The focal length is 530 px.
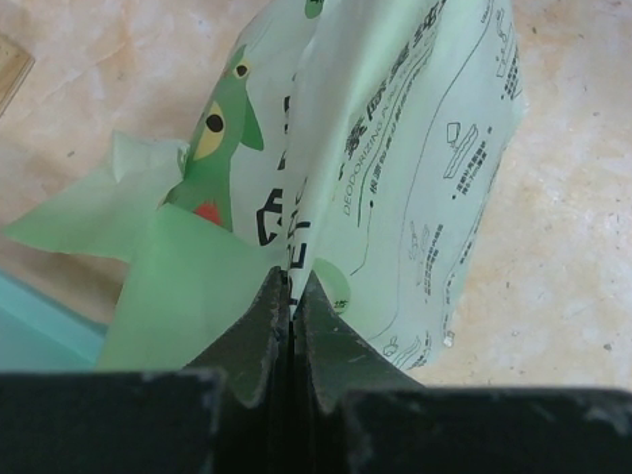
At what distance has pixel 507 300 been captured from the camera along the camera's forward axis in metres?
0.319

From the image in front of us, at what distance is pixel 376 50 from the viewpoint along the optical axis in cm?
12.7

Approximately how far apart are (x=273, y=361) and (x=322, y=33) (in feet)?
0.338

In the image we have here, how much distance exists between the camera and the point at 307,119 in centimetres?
13.9

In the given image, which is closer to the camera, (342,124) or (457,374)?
(342,124)

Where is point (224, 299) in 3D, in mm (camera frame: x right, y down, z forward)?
(-26, 17, 148)

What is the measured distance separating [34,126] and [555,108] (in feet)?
1.129

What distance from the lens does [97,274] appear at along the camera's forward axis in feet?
1.116

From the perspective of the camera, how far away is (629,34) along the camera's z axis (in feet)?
1.072

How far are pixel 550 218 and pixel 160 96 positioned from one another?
261mm

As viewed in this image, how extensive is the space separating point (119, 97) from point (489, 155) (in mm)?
249

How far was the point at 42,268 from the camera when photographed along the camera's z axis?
344mm

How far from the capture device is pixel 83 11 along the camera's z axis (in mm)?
358

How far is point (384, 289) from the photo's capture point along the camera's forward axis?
181 millimetres

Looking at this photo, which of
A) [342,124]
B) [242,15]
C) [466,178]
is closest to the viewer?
[342,124]

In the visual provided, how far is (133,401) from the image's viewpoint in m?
0.033

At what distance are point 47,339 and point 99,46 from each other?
0.706 feet

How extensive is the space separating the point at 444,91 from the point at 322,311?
0.123 metres

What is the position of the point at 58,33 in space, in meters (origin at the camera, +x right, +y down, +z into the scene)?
(-0.183, -0.145, 0.358)

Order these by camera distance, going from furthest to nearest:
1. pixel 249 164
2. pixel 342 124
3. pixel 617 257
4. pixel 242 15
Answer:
1. pixel 242 15
2. pixel 617 257
3. pixel 249 164
4. pixel 342 124

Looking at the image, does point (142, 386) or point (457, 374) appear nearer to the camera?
point (142, 386)

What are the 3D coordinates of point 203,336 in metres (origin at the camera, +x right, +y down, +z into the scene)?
(-0.030, 0.027, 0.141)

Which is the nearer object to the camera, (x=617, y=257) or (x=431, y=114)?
(x=431, y=114)
